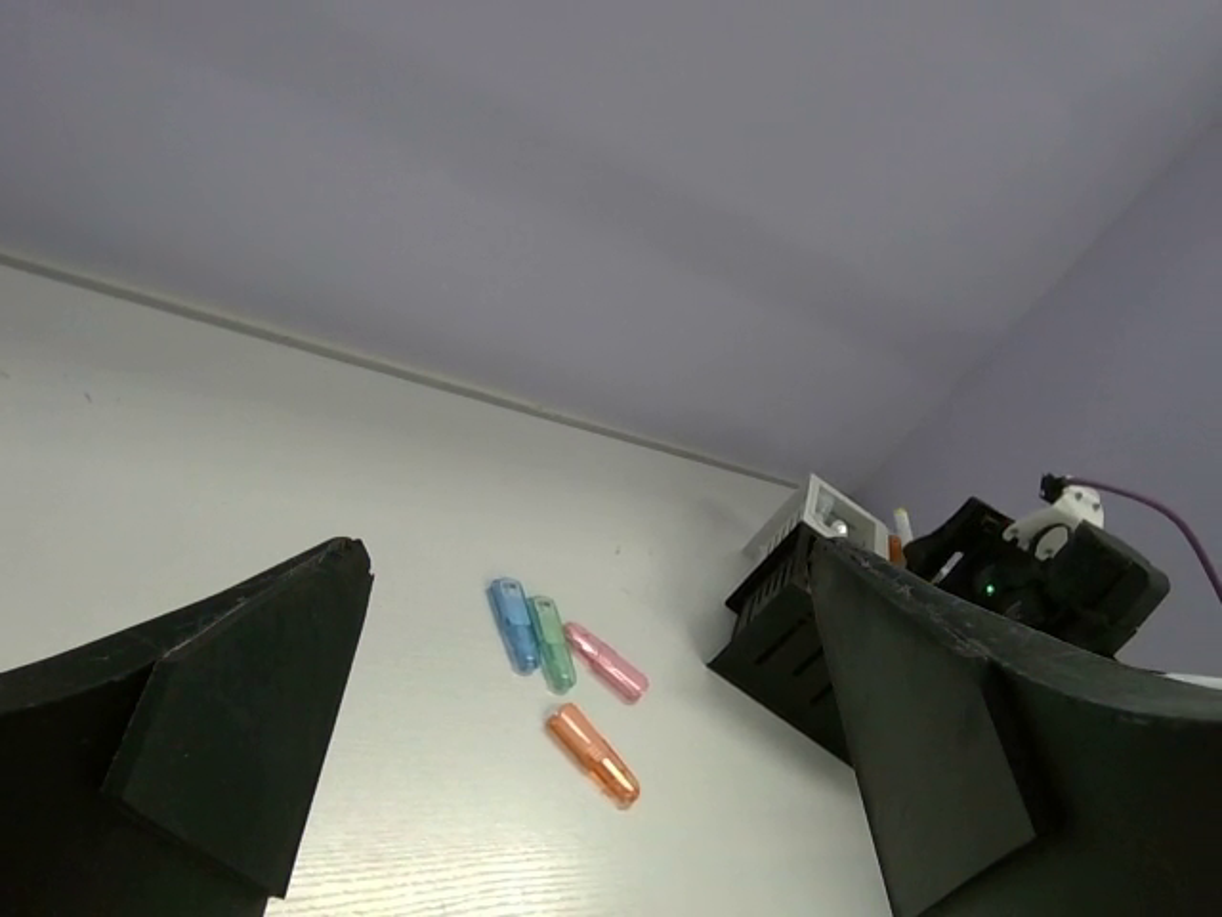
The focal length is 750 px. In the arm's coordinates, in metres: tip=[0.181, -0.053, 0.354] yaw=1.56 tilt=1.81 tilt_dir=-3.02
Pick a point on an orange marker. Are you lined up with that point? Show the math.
Orange marker: pixel (569, 726)
Going straight down, the gripper lands: below the picture
Error right in the picture ≈ 0.156 m
Error up in the picture ≈ 0.223 m
Picture right, in the arm's axes = (cos(yaw), sin(yaw)) = (cos(1.56), sin(1.56)) = (0.011, 1.000)
Picture up, in the arm's axes = (-sin(yaw), cos(yaw)) = (-1.000, 0.011)
Move = error right × picture right + error up × picture up = 0.156 × (0.011, 1.000) + 0.223 × (-1.000, 0.011) = (-0.221, 0.158) m
Goal = tip + move = (0.181, -0.053) + (-0.221, 0.158) = (-0.040, 0.105) m
Distance to move = √((-0.221)² + 0.158²) = 0.272 m
Lined up (within 0.02 m)? 0.272 ≥ 0.02, so no
